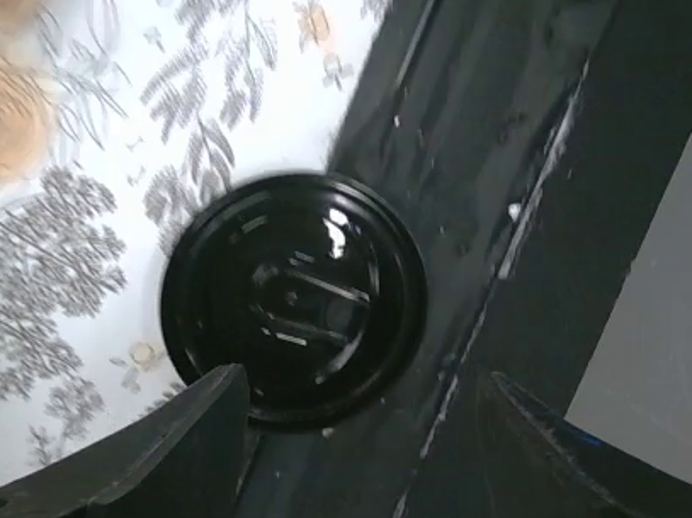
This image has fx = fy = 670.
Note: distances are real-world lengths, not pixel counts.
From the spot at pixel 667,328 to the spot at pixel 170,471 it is 252mm.
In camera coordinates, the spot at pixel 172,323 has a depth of 228mm.
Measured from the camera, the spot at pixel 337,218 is 240mm away.
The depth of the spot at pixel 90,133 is 220mm.
